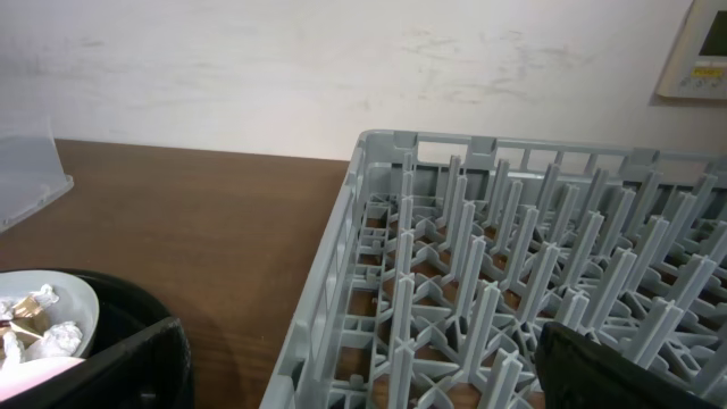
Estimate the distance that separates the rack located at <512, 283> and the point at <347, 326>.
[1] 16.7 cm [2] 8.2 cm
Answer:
1
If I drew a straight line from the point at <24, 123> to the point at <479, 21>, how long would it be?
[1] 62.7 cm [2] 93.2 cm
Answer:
1
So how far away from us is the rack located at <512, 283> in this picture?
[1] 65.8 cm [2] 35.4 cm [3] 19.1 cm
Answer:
2
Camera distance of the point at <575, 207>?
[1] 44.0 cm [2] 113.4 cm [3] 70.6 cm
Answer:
1
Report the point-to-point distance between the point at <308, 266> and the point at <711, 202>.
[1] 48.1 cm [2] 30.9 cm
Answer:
1
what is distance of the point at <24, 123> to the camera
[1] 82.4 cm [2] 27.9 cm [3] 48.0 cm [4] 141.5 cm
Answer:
3
